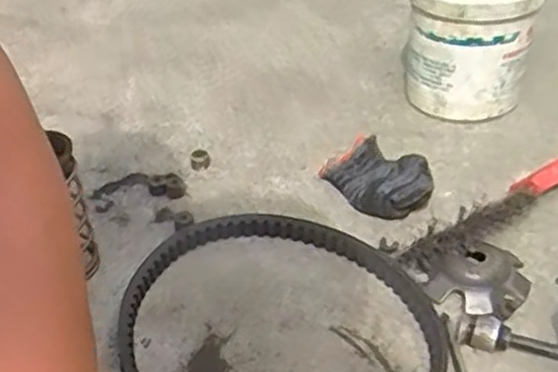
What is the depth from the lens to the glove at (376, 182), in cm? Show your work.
Edge pixels: (328, 160), (427, 202)
Actual size across the line of sight ≈ 9.7 cm
Apparent size = √((427 − 328)² + (202 − 160)²) = 108 px
Focal length ≈ 750 px
Distance from the camera = focal length × actual size ÷ apparent size = 750 × 9.7 ÷ 108 = 67.4 cm
